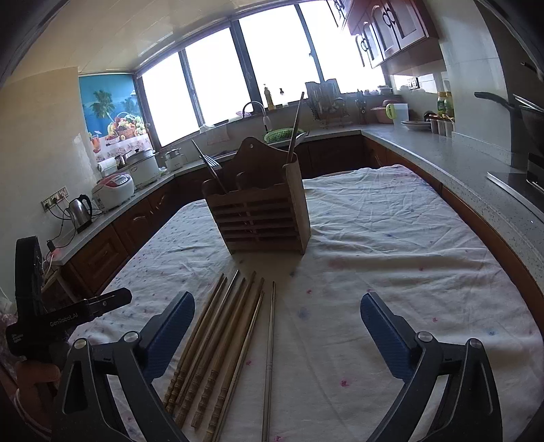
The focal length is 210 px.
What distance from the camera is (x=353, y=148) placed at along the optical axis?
119.0cm

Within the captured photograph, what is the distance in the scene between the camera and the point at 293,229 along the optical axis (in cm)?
30.7

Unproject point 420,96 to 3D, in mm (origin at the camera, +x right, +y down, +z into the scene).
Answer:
(1034, -983, 982)

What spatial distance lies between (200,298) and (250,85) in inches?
81.28

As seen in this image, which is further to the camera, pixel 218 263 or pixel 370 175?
pixel 370 175

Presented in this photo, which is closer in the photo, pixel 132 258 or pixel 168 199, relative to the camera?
pixel 132 258

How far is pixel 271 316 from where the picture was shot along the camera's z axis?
23.4cm

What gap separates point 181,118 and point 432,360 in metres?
2.574

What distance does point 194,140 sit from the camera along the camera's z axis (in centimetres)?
186.3

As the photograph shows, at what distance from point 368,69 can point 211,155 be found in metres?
1.619

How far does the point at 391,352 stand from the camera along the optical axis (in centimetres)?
6.9

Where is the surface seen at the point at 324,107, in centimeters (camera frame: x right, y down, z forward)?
(37.1, -96.8, 137.3)

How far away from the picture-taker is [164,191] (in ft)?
4.588

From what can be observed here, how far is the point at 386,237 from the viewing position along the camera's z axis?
0.297m

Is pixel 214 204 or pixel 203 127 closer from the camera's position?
pixel 214 204

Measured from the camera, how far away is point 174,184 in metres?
1.510

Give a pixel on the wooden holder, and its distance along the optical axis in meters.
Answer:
[261, 211], 0.307 meters

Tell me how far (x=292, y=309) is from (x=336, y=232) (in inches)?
6.45

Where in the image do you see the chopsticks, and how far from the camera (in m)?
[217, 339], 0.217 m
